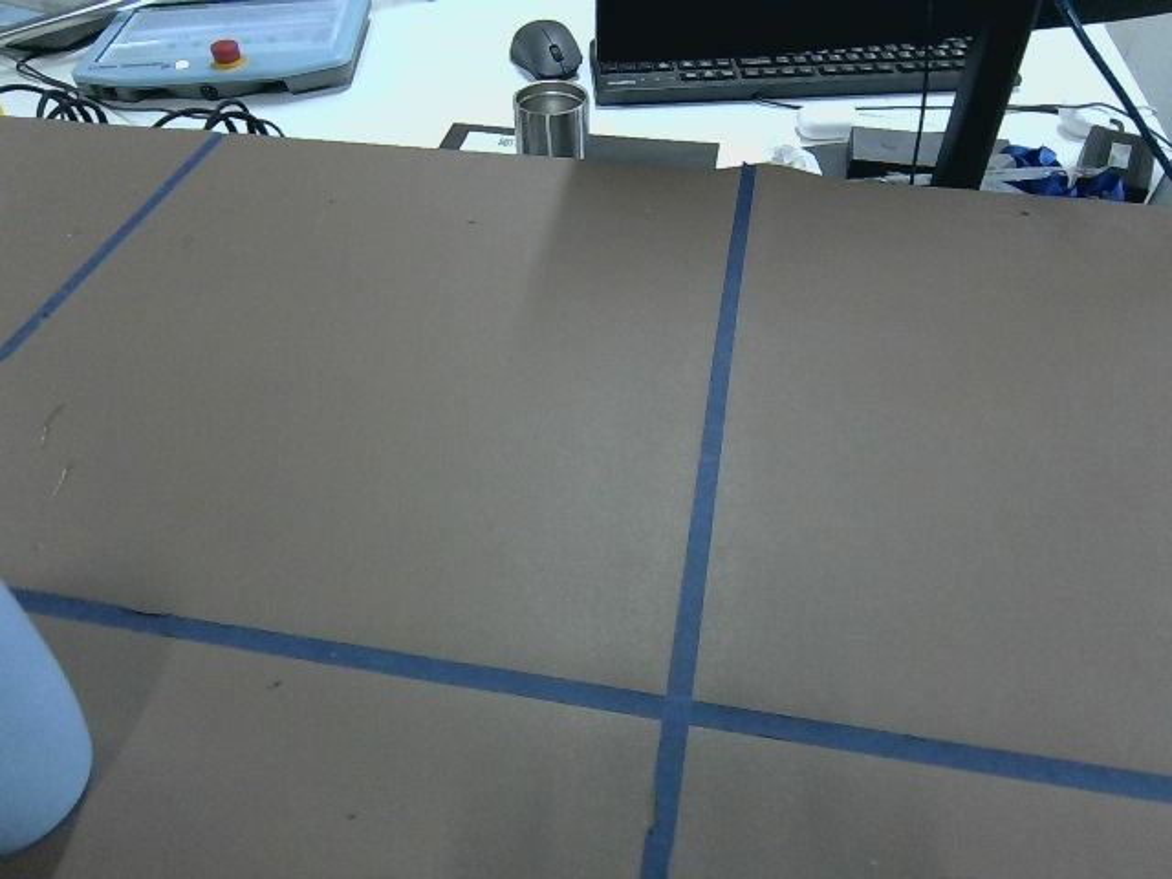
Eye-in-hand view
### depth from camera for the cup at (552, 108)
62.9 cm

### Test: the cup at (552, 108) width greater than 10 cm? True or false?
False

